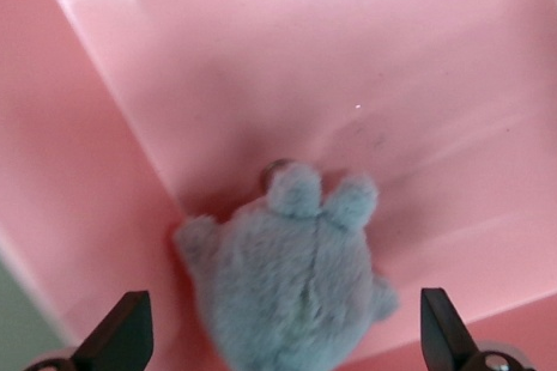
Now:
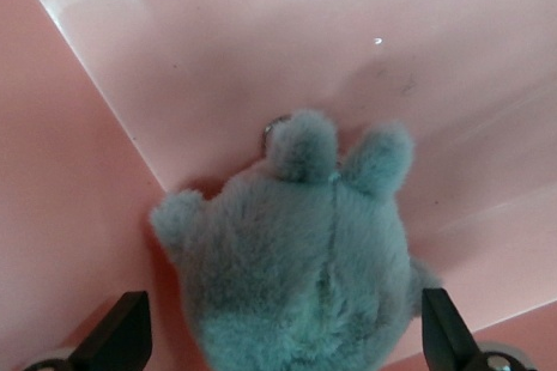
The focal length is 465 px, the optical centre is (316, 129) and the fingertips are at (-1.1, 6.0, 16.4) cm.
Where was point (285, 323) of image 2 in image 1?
[275, 322]
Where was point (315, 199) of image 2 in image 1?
[302, 231]
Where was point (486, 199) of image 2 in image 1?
[436, 230]
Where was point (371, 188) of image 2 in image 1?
[345, 224]
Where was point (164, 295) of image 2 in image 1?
[182, 295]
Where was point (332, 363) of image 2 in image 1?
[309, 352]
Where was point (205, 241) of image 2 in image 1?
[217, 258]
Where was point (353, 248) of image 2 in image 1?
[328, 269]
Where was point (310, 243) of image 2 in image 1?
[297, 264]
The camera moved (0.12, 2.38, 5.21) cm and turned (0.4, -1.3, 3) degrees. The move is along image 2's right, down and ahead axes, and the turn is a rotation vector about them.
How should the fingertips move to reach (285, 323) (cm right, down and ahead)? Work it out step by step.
Match in image 1: (275, 322)
Lens distortion: small
With the camera's turn undone = (275, 322) rotated by (-0.4, 1.3, -3) degrees = (296, 327)
Shift in x = 296 - 285 = 11 px
Pixels from centre = 296 - 316 = -20 px
Depth = (focal length * move right - pixels from centre * move ahead) / shift = (465 * 0.12 - (-20) * 5.21) / 11 = (55.8 - (-104.2)) / 11 = 160 / 11 = 14.5 cm
Right of the camera = (x - centre x) * depth / focal length = (285 - 316) * 14.5 / 465 = -1.0 cm
Down from the camera = (y - centre y) * depth / focal length = (323 - 129) * 14.5 / 465 = 6.0 cm
From the fingertips = (right, down, depth) - fingertips = (-1.0, 6.0, 14.5) - (-1.1, 6.0, 16.4) = (0.1, 0.0, -1.9) cm
Is that point where the fingertips would close? yes
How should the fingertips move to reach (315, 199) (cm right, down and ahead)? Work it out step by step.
Match in image 1: (302, 231)
Lens distortion: small
With the camera's turn undone = (302, 231) rotated by (-0.4, 1.3, -3) degrees = (318, 235)
Shift in y = 235 - 199 = 36 px
Pixels from centre = 235 - 129 = 106 px
Depth = (focal length * move down - pixels from centre * move ahead) / shift = (465 * 2.38 - 106 * 5.21) / 36 = (1106.7 - 552.26) / 36 = 554.44 / 36 = 15.4 cm
Right of the camera = (x - centre x) * depth / focal length = (315 - 316) * 15.4 / 465 = 0.0 cm
Down from the camera = (y - centre y) * depth / focal length = (199 - 129) * 15.4 / 465 = 2.3 cm
From the fingertips = (right, down, depth) - fingertips = (0.0, 2.3, 15.4) - (-1.1, 6.0, 16.4) = (1.1, -3.7, -1.0) cm
Is that point where the fingertips would close? no
